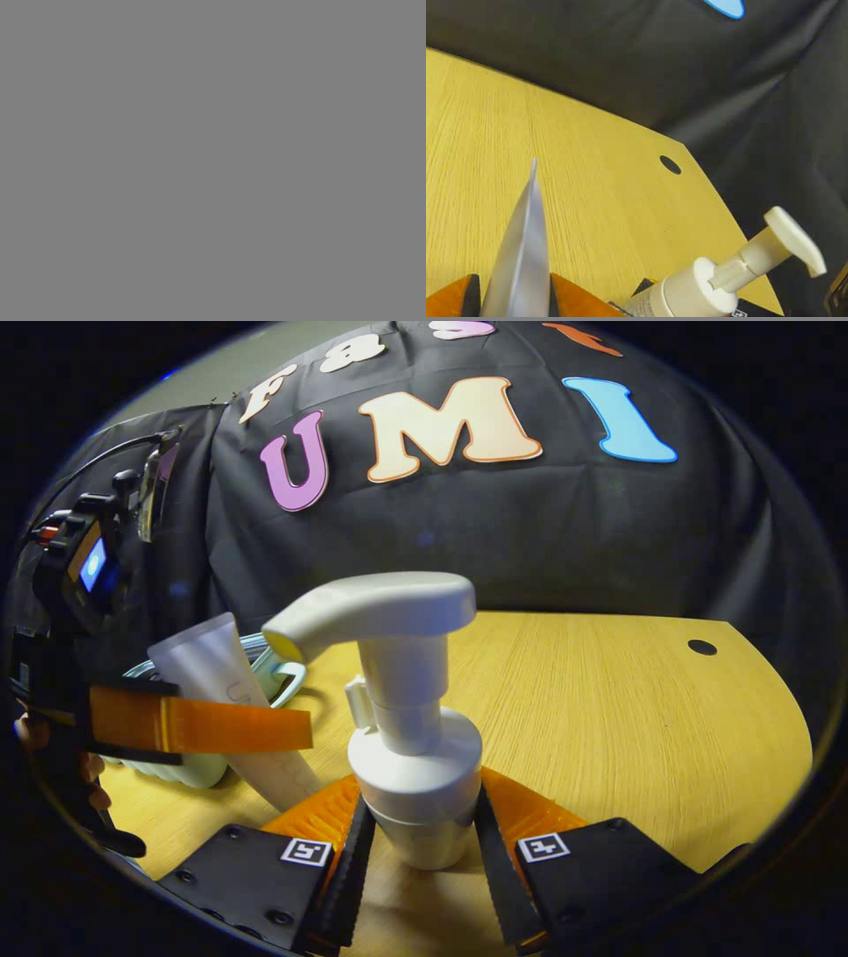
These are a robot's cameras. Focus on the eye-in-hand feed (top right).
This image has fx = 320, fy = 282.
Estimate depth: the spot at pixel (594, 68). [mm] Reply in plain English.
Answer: The distance between the lens and the spot at pixel (594, 68) is 562 millimetres.
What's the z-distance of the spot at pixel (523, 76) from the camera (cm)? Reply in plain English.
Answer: The distance from the camera to the spot at pixel (523, 76) is 52.0 centimetres.
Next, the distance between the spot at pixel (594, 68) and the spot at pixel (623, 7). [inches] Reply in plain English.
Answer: In the real scene, the spot at pixel (594, 68) and the spot at pixel (623, 7) are separated by 5.6 inches, point to point.
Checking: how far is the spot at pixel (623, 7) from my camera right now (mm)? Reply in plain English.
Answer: The range from the camera to the spot at pixel (623, 7) is 504 millimetres.
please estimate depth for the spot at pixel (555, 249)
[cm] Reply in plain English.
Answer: The distance from the camera to the spot at pixel (555, 249) is 26.2 centimetres.
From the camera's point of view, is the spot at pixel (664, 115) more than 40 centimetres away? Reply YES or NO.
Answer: YES
